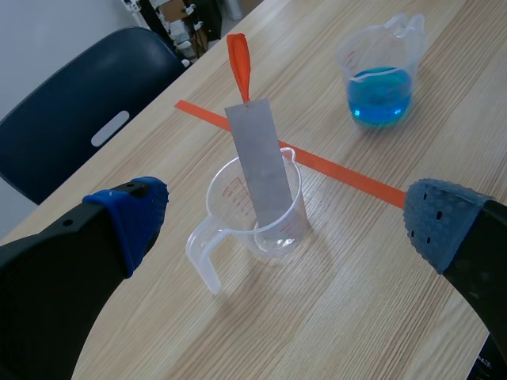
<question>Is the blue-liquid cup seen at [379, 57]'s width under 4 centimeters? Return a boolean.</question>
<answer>False</answer>
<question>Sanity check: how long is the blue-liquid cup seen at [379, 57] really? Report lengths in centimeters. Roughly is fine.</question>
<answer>12 centimeters</answer>
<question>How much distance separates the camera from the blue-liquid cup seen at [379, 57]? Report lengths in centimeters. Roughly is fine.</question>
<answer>39 centimeters</answer>
